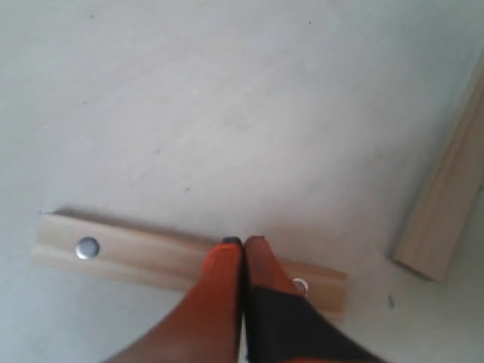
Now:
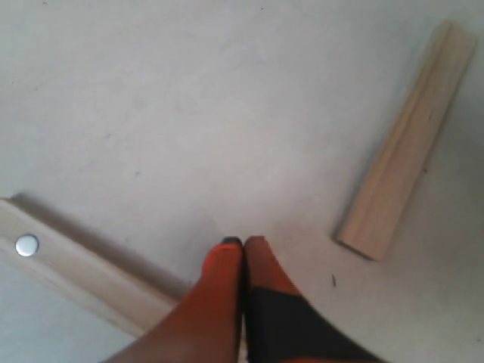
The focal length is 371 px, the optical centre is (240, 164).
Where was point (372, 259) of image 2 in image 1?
[431, 280]
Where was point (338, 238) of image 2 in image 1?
[395, 257]
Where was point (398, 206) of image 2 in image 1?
[457, 225]
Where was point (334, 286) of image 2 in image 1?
[392, 307]
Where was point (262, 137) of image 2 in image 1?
[314, 152]
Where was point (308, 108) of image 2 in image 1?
[360, 123]
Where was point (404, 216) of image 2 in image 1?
[462, 235]
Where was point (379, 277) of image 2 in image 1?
[438, 299]
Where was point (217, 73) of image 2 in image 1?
[268, 89]
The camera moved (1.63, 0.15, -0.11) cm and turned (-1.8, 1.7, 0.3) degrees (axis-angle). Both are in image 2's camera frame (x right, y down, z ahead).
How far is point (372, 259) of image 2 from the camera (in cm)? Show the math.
Match in image 1: (431, 280)
Lens distortion: small
With the camera's turn undone = (431, 280) rotated by (1.8, -1.7, -0.3) degrees = (416, 265)
Shift in x = 416 - 372 = 44 px
Pixels from centre = 416 - 240 = 176 px
Depth = (focal length · move right - pixels from centre · move ahead) / shift = (371 · 1.63 - 176 · (-0.11)) / 44 = (604.73 - (-19.36)) / 44 = 624.09 / 44 = 14.2 cm
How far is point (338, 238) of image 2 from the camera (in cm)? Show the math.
Match in image 1: (395, 257)
Lens distortion: small
With the camera's turn undone = (395, 257) rotated by (1.8, -1.7, -0.3) degrees = (382, 243)
Shift in x = 382 - 338 = 44 px
Pixels from centre = 382 - 240 = 142 px
Depth = (focal length · move right - pixels from centre · move ahead) / shift = (371 · 1.63 - 142 · (-0.11)) / 44 = (604.73 - (-15.62)) / 44 = 620.35 / 44 = 14.1 cm
